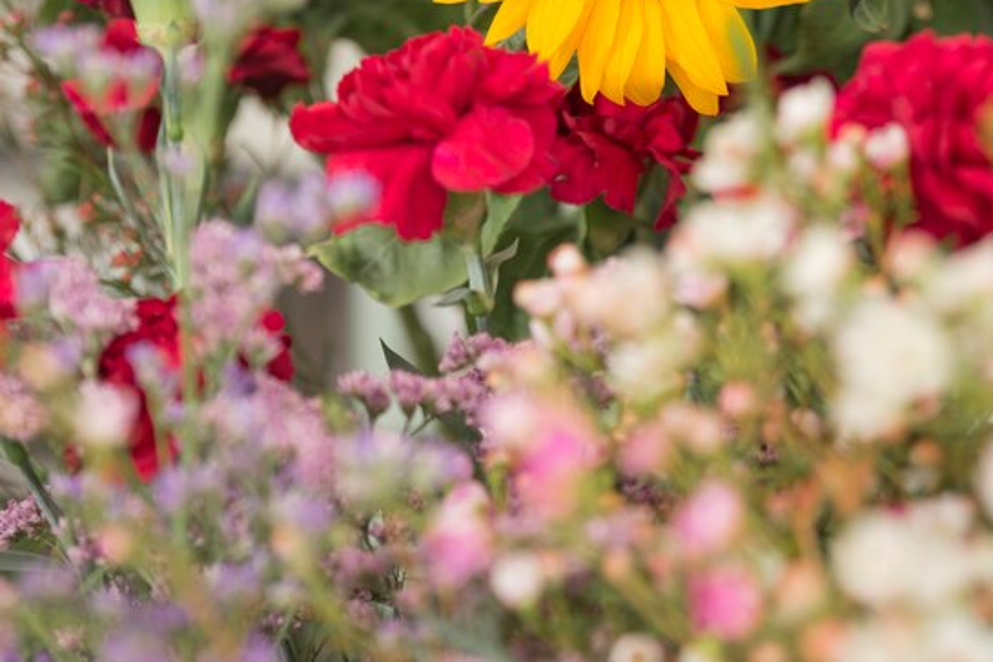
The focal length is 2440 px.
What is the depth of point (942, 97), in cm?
55.6
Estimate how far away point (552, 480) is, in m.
0.438
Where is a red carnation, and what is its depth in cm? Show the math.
Pixel: (436, 126)
Opposite edges: (303, 146), (558, 104)
Span in the image = √((558 − 303)² + (146 − 104)²) = 258 px
Real span ≈ 6.4 cm
Distance = focal length × real span / span in the image = 2440 × 6.4 / 258 = 60.5 cm
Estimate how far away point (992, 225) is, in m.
0.549
